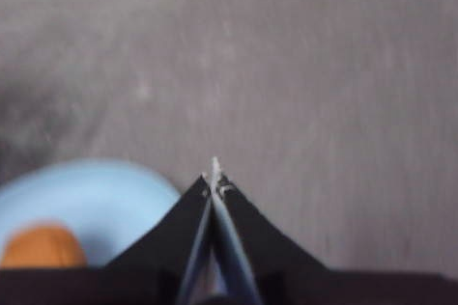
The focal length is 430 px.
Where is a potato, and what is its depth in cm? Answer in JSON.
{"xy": [42, 248], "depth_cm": 26.8}
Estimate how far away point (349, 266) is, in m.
0.299
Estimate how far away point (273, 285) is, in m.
0.064
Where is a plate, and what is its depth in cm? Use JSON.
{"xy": [91, 194], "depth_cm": 36.5}
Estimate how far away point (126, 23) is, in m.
0.634
